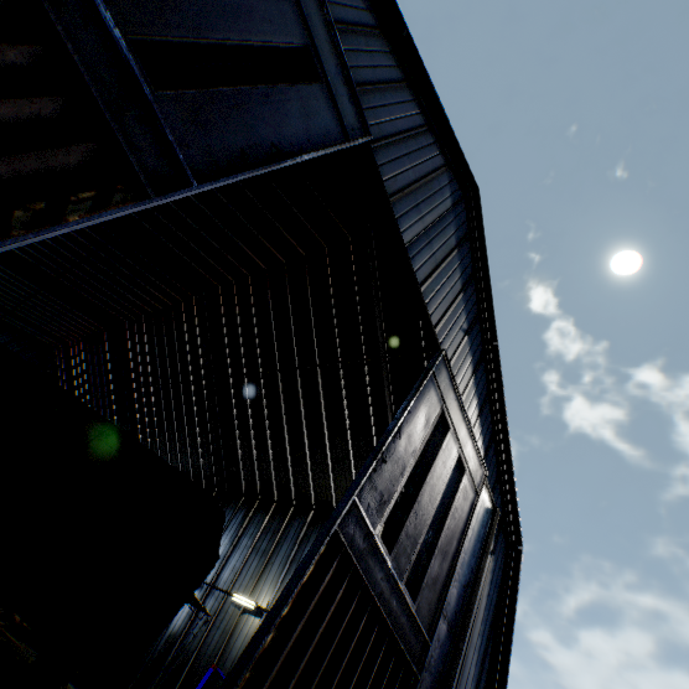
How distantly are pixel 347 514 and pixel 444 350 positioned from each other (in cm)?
568

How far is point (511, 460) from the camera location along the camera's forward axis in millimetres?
14270

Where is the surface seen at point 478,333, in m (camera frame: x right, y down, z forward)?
(4.72, -0.32, 14.15)

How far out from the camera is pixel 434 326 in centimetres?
1134

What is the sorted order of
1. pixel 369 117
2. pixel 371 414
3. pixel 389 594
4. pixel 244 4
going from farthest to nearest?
1. pixel 371 414
2. pixel 369 117
3. pixel 389 594
4. pixel 244 4

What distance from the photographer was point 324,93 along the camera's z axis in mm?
8192

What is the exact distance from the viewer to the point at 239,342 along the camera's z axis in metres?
23.2

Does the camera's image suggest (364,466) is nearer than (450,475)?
Yes

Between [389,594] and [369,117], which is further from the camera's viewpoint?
[369,117]

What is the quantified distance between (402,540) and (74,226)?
8.03m

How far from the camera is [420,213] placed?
11.5m

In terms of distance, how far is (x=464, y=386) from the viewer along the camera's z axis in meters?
12.5

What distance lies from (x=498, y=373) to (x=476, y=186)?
677cm

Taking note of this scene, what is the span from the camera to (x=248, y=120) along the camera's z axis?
6.44 m

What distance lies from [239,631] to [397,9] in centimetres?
2321

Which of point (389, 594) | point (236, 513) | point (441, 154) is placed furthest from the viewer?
point (236, 513)

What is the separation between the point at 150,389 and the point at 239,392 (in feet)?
35.8

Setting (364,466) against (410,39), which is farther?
(410,39)

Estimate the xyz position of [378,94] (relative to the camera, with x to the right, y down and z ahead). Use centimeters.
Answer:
(85, -627, 1037)

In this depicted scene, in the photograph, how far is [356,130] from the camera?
8991mm

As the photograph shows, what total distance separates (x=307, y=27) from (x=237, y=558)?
21.8 m

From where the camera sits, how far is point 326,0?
354 inches

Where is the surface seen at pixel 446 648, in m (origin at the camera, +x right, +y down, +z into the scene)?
(2.55, 7.62, 9.62)
